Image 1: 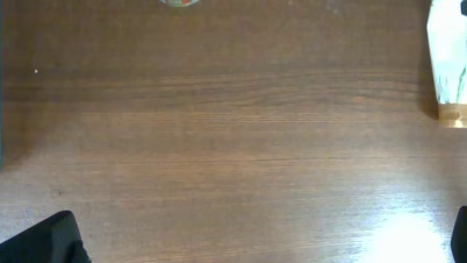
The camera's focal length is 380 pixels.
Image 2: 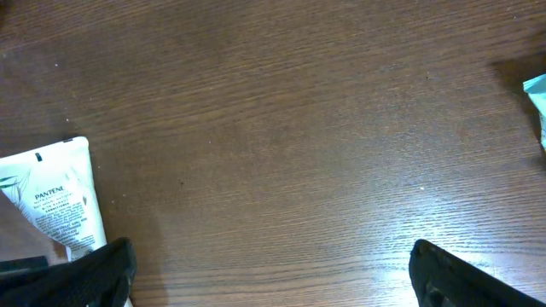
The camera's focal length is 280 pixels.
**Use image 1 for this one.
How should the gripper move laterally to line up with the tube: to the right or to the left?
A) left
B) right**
B) right

